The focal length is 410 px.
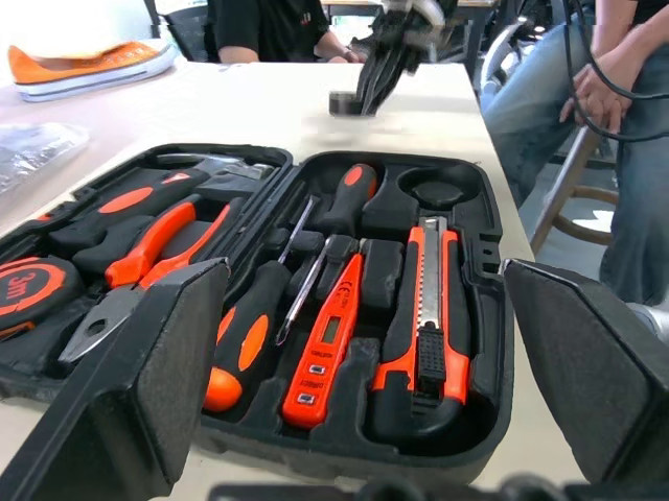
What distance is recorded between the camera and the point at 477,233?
0.232m

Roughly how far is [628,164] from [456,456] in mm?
907

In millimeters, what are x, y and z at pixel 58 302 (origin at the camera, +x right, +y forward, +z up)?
(-142, 210, -27)

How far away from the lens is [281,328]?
0.633 ft

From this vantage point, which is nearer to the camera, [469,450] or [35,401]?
[469,450]

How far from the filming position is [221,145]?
0.357 metres

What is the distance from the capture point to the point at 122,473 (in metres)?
0.060

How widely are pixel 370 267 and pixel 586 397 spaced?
0.154m

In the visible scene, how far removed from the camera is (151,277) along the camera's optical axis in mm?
223

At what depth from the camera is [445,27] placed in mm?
356

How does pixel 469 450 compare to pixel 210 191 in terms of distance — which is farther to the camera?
pixel 210 191

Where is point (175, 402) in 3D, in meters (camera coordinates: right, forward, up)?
(-0.027, 0.069, -0.025)

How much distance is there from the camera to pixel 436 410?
6.06 inches

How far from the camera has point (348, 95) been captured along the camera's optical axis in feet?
1.412

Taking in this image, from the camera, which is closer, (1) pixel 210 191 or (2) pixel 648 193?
(1) pixel 210 191

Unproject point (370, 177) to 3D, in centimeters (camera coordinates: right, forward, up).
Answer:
(2.7, 30.4, 5.4)

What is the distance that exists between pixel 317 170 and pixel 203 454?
22.0 cm

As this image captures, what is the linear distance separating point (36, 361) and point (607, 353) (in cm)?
21.2

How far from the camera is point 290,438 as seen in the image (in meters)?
0.143

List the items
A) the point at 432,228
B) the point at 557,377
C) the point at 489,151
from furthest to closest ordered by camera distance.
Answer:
1. the point at 489,151
2. the point at 432,228
3. the point at 557,377

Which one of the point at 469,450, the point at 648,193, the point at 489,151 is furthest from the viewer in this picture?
the point at 648,193

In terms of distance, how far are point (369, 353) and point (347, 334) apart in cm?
1.6

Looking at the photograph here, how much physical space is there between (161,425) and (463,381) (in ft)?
0.420
